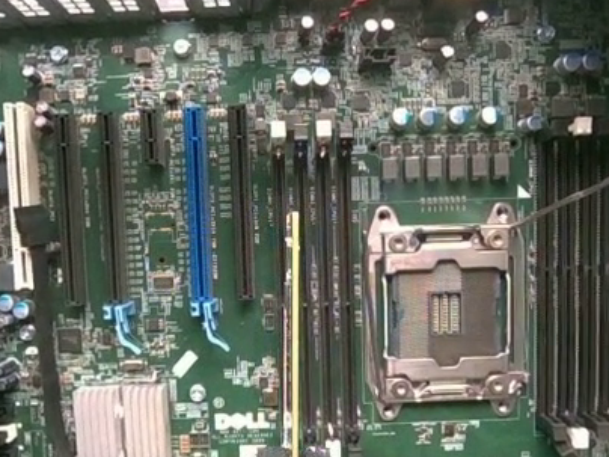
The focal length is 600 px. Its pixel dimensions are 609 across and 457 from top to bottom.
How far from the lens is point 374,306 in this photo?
0.932ft

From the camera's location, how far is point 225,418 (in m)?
0.281

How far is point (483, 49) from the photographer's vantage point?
0.954 ft

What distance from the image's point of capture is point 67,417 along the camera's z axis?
277mm

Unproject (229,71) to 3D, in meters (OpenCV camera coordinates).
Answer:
(-0.035, -0.073, 0.285)

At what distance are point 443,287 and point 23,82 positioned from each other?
22.2 cm

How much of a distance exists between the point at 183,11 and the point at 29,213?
0.115m

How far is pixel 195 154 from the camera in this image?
27.8 centimetres

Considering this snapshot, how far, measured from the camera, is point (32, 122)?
273 mm

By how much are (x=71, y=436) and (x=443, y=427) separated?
18.3cm

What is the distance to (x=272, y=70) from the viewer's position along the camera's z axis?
286 mm

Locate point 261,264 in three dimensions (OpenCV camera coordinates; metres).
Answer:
(-0.021, 0.018, 0.284)

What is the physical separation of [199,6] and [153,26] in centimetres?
2.8

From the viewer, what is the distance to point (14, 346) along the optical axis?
27.8 cm

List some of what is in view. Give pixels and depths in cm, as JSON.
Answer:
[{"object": "empty processor socket", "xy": [443, 309], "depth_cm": 28.5}]
